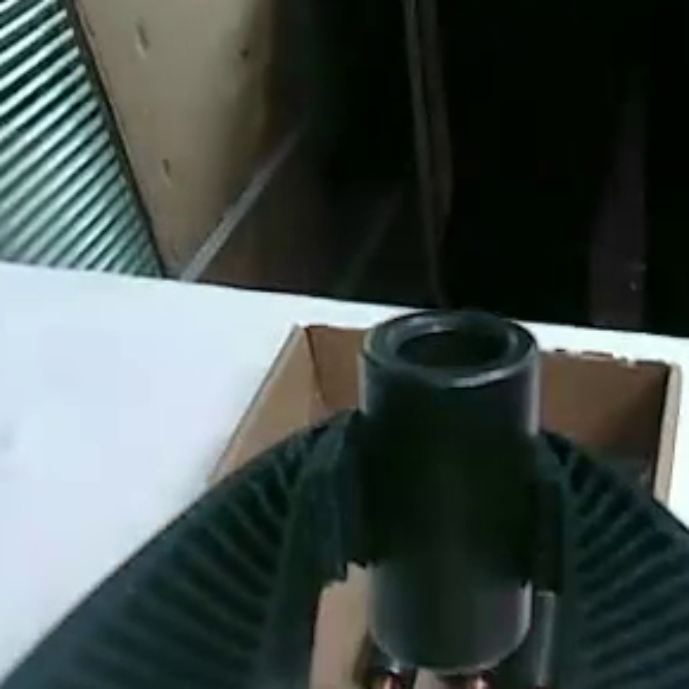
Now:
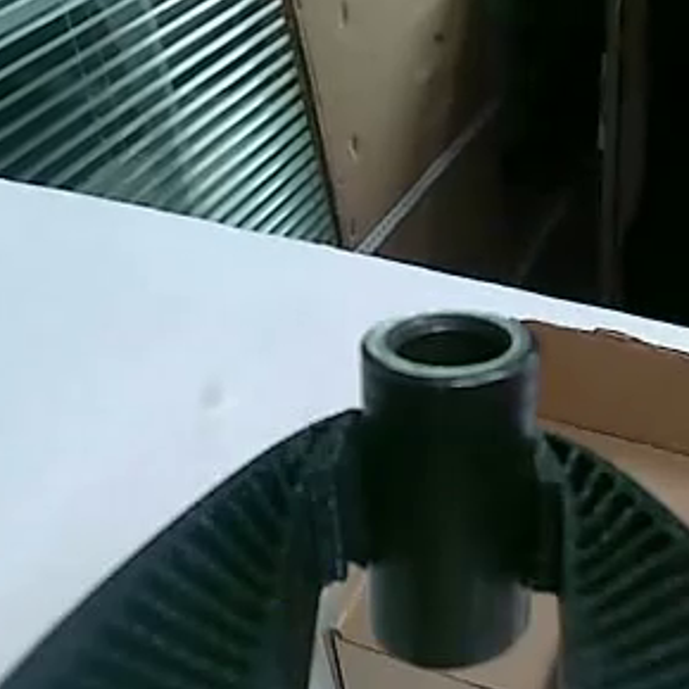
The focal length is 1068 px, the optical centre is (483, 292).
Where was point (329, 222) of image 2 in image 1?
[150, 251]
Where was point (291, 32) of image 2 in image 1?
[86, 61]
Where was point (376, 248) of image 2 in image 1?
[200, 273]
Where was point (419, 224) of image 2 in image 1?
[243, 244]
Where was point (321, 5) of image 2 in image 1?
[117, 32]
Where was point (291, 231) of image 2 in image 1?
[111, 264]
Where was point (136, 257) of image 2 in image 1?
out of view
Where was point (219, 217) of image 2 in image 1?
[30, 257]
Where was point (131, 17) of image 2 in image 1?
out of view
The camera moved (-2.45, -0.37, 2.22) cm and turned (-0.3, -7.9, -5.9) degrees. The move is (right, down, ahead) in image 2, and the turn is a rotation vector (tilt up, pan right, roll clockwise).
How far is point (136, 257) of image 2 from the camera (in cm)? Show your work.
Match in image 1: out of view, so can't triangulate
Depth by eye ≈ 54.7 cm
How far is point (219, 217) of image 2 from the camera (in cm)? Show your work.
Match in image 1: (30, 257)
Lens distortion: small
With the camera's turn undone = (30, 257) rotated by (0.3, 7.9, 5.9) degrees = (201, 216)
Shift in x = 201 - 219 = -18 px
Pixels from centre = 201 - 483 = -282 px
Depth = (focal length · move right - pixels from centre · move ahead) / shift = (1068 · (-2.45) - (-282) · 2.22) / (-18) = (-2616.6 - (-626.04)) / (-18) = -1990.56 / (-18) = 110.6 cm
